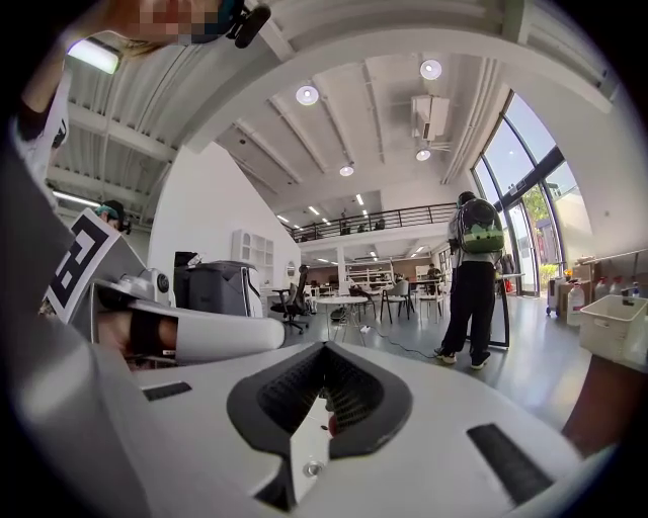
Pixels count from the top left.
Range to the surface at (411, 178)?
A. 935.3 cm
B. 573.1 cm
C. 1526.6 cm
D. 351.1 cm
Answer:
B
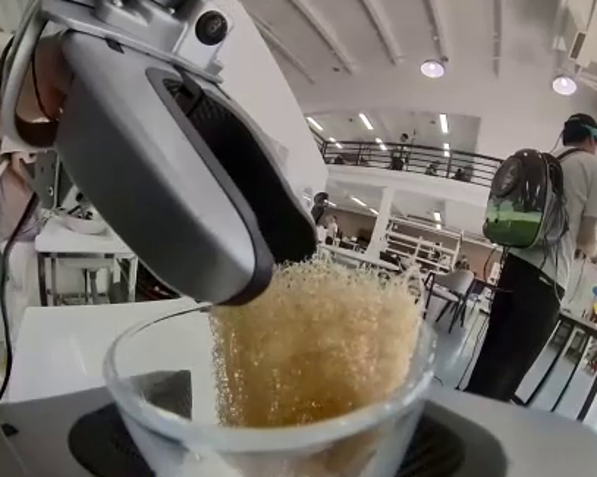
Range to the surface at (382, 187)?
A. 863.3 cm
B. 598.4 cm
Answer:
B
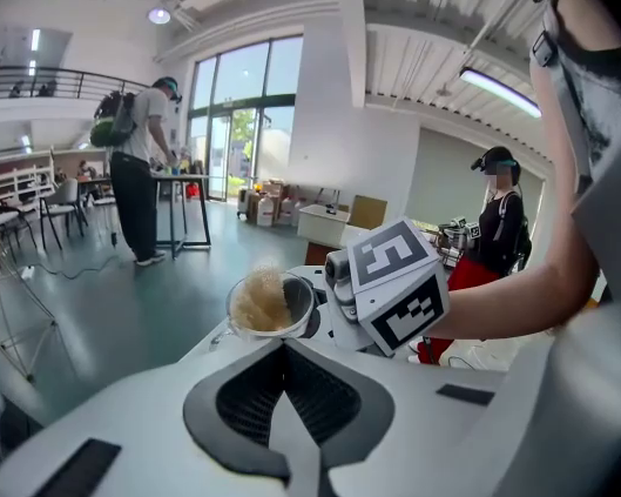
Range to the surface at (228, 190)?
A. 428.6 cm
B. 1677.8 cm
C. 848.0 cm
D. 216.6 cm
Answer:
A
